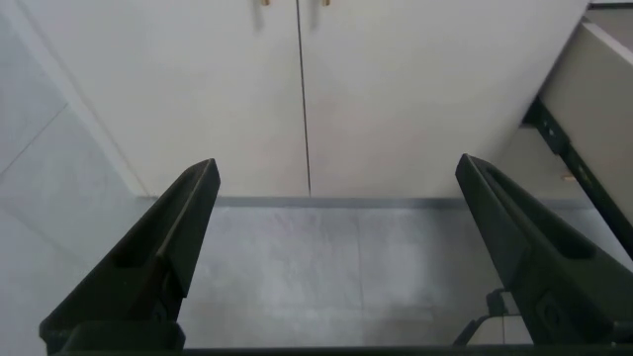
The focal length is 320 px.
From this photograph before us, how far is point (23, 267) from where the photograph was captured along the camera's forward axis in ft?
1.68

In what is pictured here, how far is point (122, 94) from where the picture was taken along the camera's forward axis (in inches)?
22.77

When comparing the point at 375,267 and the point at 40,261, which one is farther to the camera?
the point at 375,267

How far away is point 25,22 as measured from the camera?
480 mm

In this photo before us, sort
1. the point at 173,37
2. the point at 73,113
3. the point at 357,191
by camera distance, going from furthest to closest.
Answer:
the point at 357,191, the point at 73,113, the point at 173,37

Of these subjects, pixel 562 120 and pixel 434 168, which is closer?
pixel 562 120

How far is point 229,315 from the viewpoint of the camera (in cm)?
75.1

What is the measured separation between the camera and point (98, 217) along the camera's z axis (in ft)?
2.25

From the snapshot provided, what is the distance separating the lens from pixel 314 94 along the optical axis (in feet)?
1.89

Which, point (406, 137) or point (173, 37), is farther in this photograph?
point (406, 137)

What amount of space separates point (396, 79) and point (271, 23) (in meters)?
0.23

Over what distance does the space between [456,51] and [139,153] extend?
658 millimetres

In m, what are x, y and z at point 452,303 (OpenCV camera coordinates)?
(0.326, 0.291, 0.760)

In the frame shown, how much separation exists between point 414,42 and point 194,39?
0.35 metres

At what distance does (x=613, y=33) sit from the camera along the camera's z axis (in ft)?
1.59

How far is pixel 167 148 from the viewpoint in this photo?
0.68 meters

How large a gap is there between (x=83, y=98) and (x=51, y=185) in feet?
0.56

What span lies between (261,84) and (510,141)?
52.1cm

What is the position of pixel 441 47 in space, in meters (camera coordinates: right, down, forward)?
(0.200, -0.214, 0.506)

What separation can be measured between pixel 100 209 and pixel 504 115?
86.2 cm

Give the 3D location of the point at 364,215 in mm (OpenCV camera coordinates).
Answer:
(139, 96, 927)

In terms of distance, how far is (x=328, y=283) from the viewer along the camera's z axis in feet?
2.63

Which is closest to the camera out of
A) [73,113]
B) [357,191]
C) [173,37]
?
[173,37]
